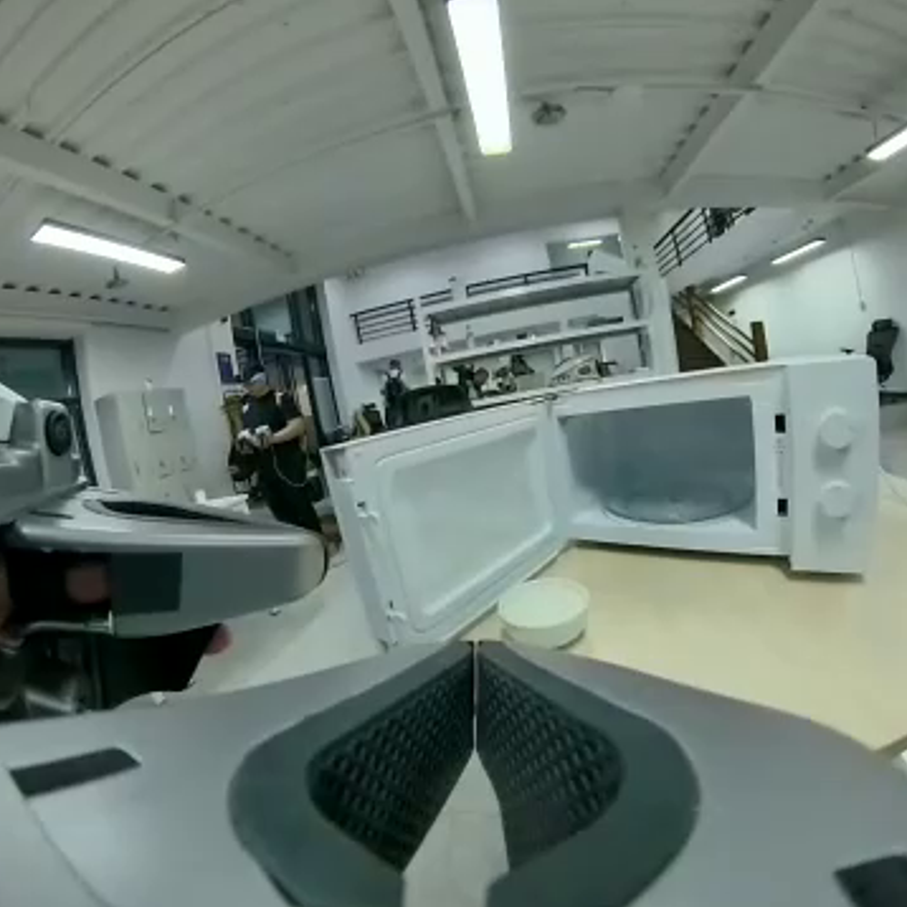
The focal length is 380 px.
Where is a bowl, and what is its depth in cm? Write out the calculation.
Location: (543, 611)
Edges: (497, 614), (586, 614)
Size in pixels = 586 − 497 = 89 px
True size ≈ 9.6 cm
Depth = focal length × true size ÷ size in pixels = 380 × 9.6 ÷ 89 = 41.0 cm
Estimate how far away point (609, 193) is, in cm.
318.2
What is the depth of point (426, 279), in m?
5.19
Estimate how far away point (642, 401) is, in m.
0.50
